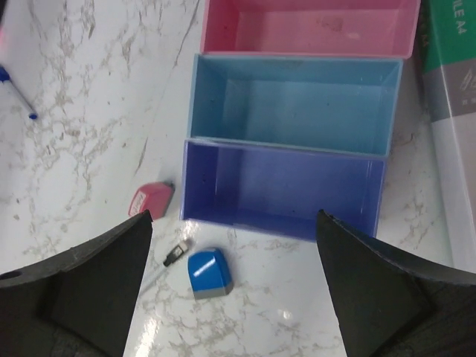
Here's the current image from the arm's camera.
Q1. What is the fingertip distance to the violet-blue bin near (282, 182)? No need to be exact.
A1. The gap is 17 centimetres.

